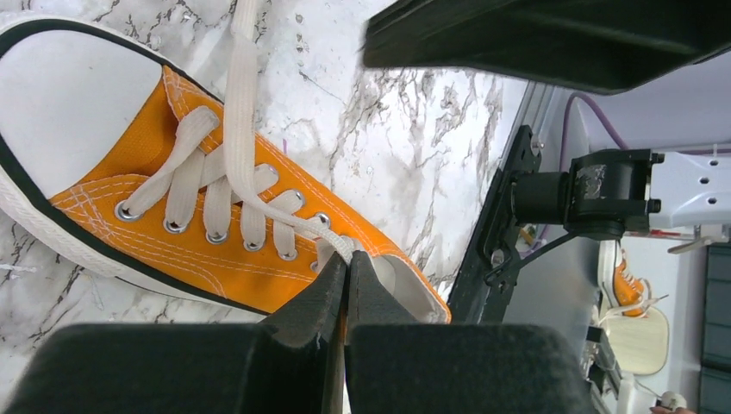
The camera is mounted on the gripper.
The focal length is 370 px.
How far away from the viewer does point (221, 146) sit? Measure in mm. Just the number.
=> 151
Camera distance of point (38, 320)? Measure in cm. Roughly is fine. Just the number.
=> 15
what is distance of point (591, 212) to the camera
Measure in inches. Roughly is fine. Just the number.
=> 14
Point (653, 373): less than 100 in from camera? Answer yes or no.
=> yes
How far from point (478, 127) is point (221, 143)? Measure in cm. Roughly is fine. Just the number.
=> 32
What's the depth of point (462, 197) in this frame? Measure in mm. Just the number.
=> 388
